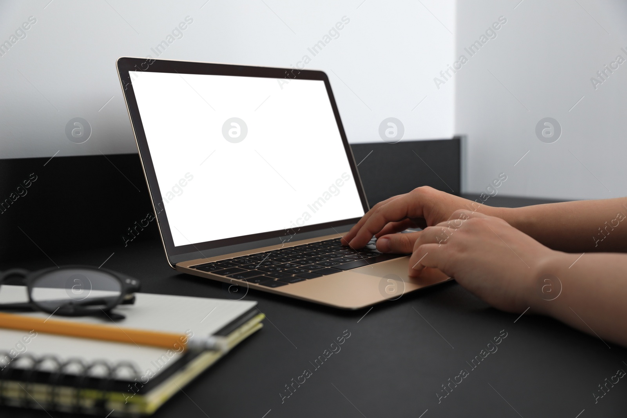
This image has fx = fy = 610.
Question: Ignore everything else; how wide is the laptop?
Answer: Roughly 24.1cm.

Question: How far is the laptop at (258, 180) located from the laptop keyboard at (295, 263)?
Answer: 13.7cm or so.

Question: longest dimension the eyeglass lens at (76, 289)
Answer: around 5.9cm

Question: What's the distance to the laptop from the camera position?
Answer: The depth is 65.8cm.

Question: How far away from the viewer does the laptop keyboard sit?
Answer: Roughly 55.6cm.

